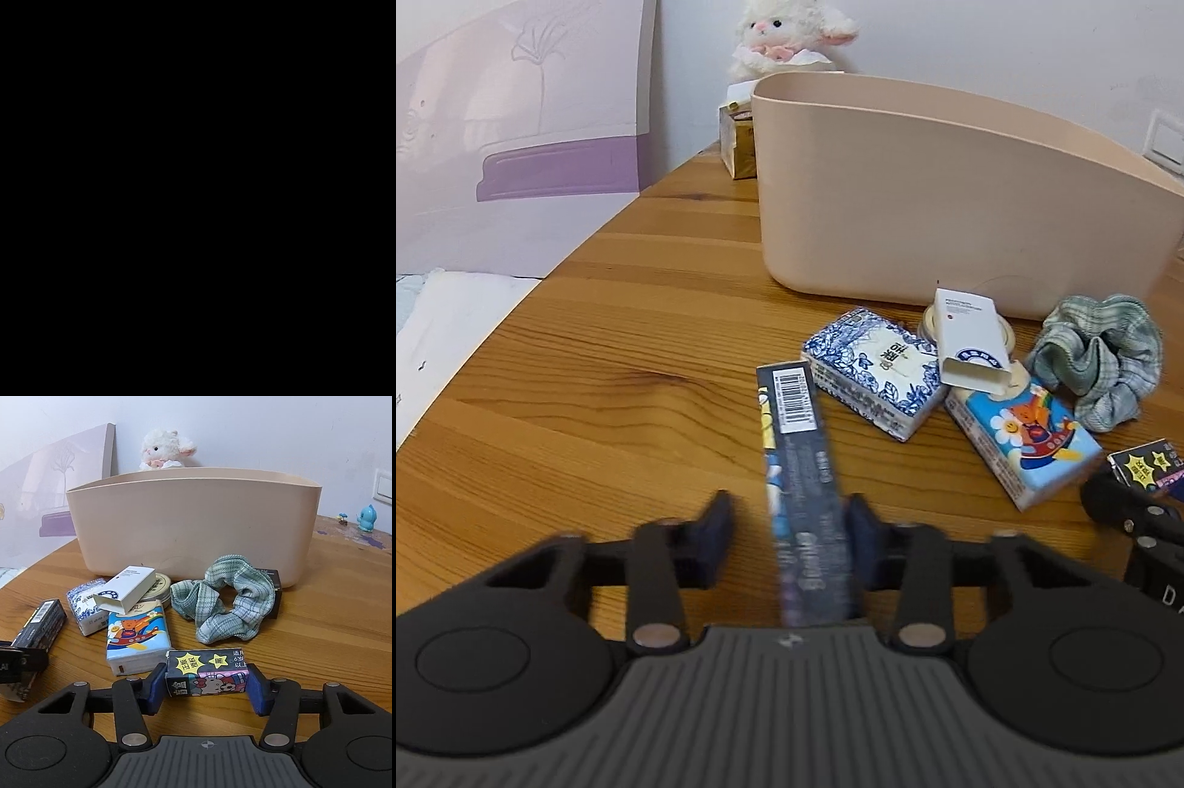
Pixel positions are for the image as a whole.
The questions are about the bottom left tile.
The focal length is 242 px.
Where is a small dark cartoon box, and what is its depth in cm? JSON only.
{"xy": [209, 671], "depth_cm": 13.1}
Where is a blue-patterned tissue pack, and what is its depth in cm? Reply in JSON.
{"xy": [84, 603], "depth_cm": 20.7}
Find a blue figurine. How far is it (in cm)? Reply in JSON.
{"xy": [367, 517], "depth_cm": 47.6}
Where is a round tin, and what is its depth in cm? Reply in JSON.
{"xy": [160, 588], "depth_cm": 22.7}
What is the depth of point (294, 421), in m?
0.443
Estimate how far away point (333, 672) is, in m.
0.168
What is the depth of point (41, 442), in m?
0.627
